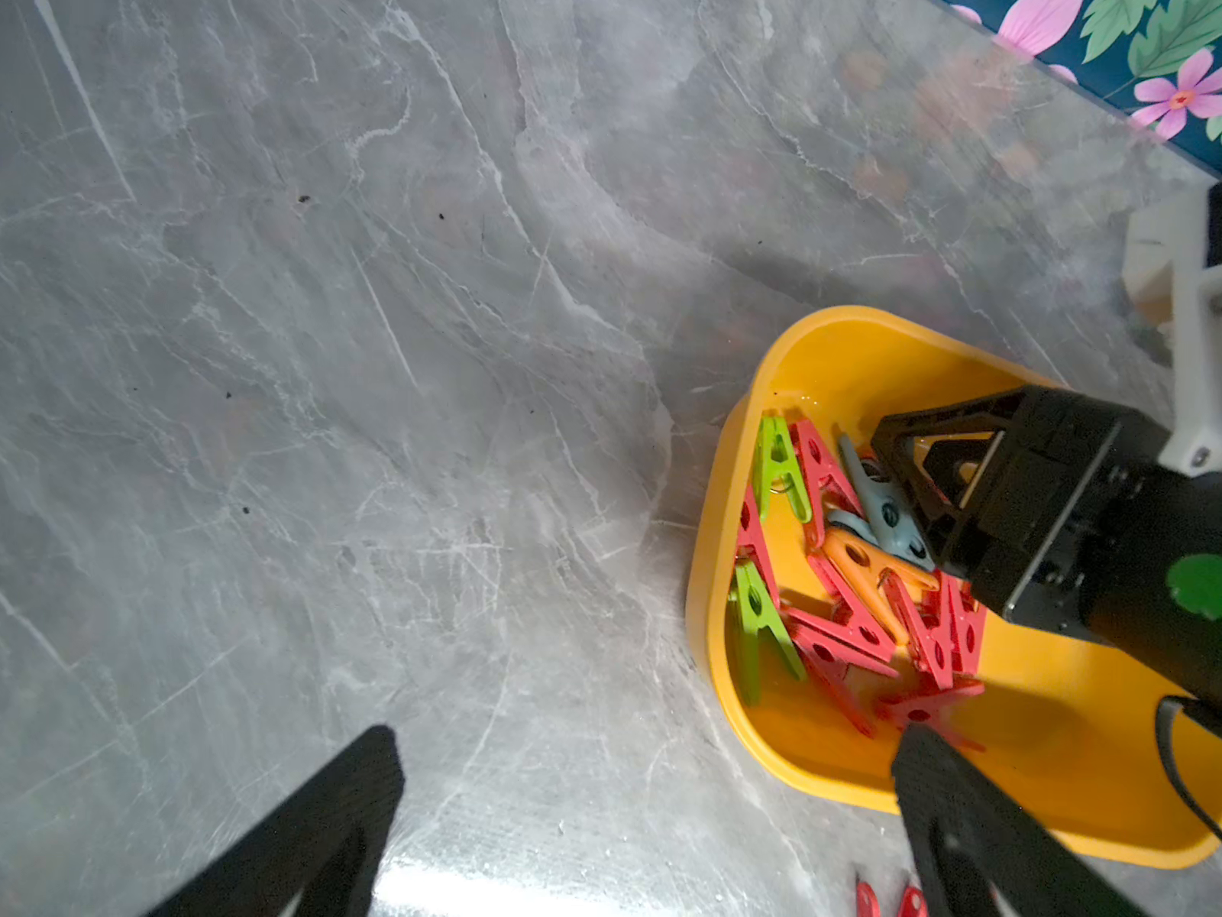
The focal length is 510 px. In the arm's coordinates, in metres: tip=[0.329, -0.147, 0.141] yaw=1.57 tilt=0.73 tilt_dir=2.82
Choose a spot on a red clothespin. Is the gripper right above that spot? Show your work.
Red clothespin: at (826, 479)
Spot straight below the gripper: (576, 656)
Error right in the picture ≈ 0.108 m
Error up in the picture ≈ 0.070 m
Picture right, in the arm's axes = (cos(yaw), sin(yaw)) = (cos(1.57), sin(1.57)) = (0.001, 1.000)
Picture up, in the arm's axes = (-sin(yaw), cos(yaw)) = (-1.000, 0.001)
Move = error right × picture right + error up × picture up = 0.108 × (0.001, 1.000) + 0.070 × (-1.000, 0.001) = (-0.070, 0.108) m
New position = tip + move = (0.329, -0.147) + (-0.070, 0.108) = (0.259, -0.039) m
Distance to move = √((-0.070)² + 0.108²) = 0.129 m
Lined up (within 0.02 m)? 0.129 ≥ 0.02, so no
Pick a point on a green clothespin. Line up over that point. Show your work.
Green clothespin: at (775, 463)
Spot straight below the gripper: (576, 656)
Error right in the picture ≈ 0.084 m
Error up in the picture ≈ 0.077 m
Picture right, in the arm's axes = (cos(yaw), sin(yaw)) = (cos(1.57), sin(1.57)) = (0.001, 1.000)
Picture up, in the arm's axes = (-sin(yaw), cos(yaw)) = (-1.000, 0.001)
Move = error right × picture right + error up × picture up = 0.084 × (0.001, 1.000) + 0.077 × (-1.000, 0.001) = (-0.077, 0.084) m
New position = tip + move = (0.329, -0.147) + (-0.077, 0.084) = (0.252, -0.063) m
Distance to move = √((-0.077)² + 0.084²) = 0.114 m
Lined up already (within 0.02 m)? 0.114 ≥ 0.02, so no
